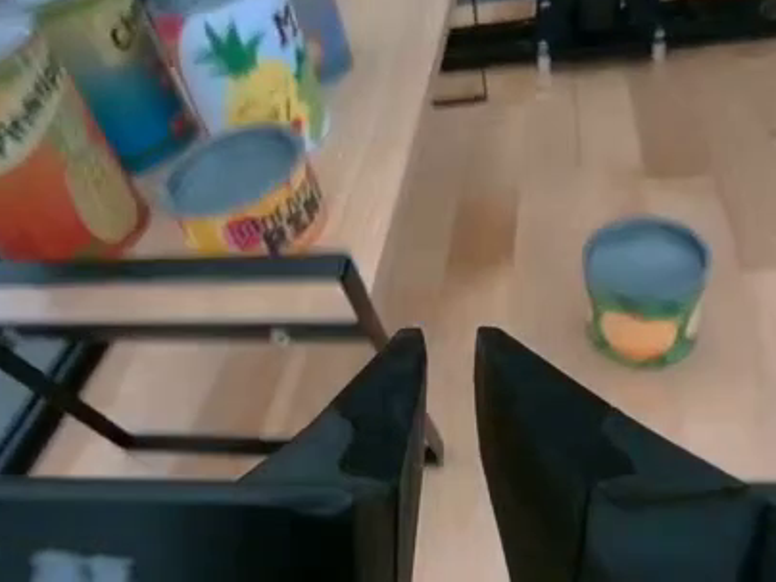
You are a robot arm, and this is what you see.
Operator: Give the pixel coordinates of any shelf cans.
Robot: 8,150
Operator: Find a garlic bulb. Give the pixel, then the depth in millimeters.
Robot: not in the image
